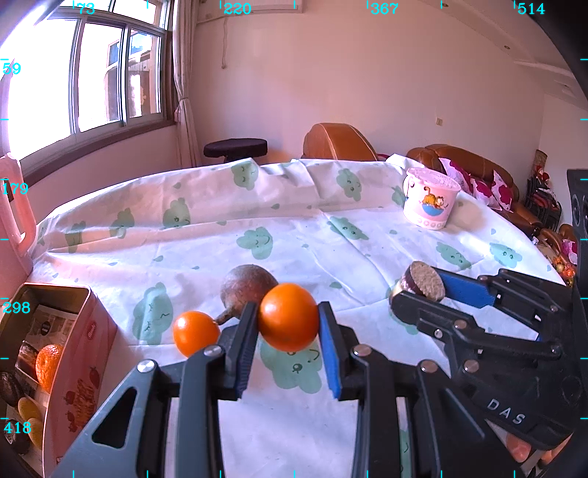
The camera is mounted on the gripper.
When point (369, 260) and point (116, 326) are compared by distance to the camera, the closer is point (116, 326).
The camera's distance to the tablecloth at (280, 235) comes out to 28 cm.
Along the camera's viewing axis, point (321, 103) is 194 cm out.
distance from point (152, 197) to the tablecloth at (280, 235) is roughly 21 cm
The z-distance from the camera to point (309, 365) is 15 cm.
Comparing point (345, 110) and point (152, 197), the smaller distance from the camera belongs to point (152, 197).
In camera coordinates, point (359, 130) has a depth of 207 cm.
